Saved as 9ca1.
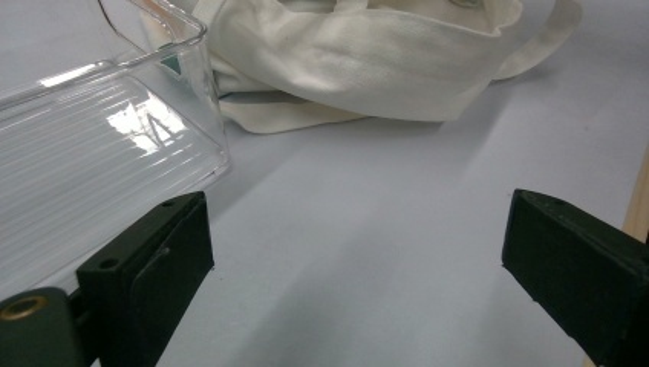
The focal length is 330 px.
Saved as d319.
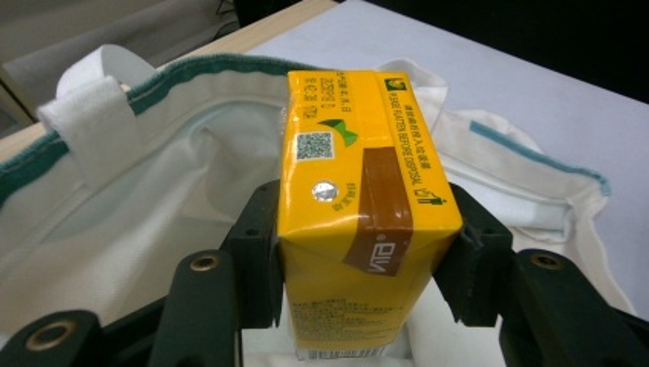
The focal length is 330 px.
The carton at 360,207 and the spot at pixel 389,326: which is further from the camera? the spot at pixel 389,326
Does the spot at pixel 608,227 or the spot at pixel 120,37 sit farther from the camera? the spot at pixel 120,37
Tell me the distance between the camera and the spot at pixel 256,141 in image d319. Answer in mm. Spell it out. one hundred eighty-one millimetres
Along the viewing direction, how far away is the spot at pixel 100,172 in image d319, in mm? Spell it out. one hundred eighteen millimetres
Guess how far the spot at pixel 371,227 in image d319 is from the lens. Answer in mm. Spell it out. seventy-four millimetres
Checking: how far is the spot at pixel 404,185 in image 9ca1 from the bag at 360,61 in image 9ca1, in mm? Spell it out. seventy-two millimetres
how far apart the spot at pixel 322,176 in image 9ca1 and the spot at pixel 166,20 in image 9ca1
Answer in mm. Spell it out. one hundred eight millimetres
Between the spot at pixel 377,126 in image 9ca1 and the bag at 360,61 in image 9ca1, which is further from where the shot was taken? the spot at pixel 377,126 in image 9ca1
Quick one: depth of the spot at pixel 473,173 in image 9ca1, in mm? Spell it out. two hundred millimetres
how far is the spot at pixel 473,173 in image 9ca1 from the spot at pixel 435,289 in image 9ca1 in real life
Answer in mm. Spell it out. eighty-four millimetres
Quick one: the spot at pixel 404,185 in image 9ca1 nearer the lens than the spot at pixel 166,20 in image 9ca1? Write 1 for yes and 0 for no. 0
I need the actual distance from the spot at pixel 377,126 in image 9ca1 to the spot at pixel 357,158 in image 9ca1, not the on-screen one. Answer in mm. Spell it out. thirty-five millimetres
